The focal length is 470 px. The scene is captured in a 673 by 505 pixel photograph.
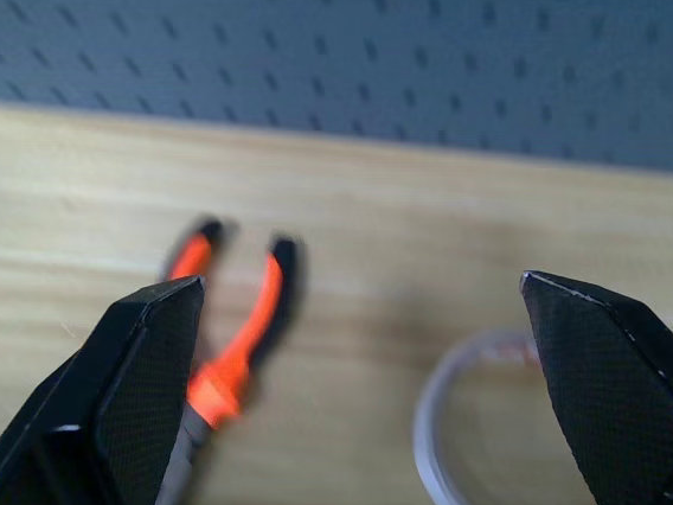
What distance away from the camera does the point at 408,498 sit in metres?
0.18

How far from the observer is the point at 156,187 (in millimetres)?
246

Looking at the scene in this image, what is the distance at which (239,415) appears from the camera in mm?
186

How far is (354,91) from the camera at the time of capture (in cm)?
25.3

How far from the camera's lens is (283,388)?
0.19 meters

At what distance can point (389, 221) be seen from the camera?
0.814 ft

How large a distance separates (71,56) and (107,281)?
0.12 m

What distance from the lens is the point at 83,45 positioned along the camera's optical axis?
0.766 feet

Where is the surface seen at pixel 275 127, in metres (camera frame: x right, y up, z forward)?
(-0.036, 0.073, 0.273)

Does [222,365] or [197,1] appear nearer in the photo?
[222,365]

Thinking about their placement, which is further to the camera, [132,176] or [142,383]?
[132,176]

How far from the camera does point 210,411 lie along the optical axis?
0.17m

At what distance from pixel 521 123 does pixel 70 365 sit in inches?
10.26

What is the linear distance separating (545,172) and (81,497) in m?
0.28

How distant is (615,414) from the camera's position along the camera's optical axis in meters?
0.07

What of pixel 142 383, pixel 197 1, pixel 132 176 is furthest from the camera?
pixel 132 176

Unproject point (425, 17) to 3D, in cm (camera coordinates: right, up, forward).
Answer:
(4.0, 10.7, 21.4)

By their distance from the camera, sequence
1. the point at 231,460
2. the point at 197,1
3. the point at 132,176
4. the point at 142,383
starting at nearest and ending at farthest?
1. the point at 142,383
2. the point at 231,460
3. the point at 197,1
4. the point at 132,176

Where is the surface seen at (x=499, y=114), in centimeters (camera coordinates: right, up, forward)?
(8.9, 7.6, 26.0)

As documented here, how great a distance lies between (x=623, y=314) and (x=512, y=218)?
0.625 ft

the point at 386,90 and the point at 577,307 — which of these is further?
the point at 386,90

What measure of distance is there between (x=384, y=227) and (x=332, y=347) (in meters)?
0.07

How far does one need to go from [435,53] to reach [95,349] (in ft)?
0.71
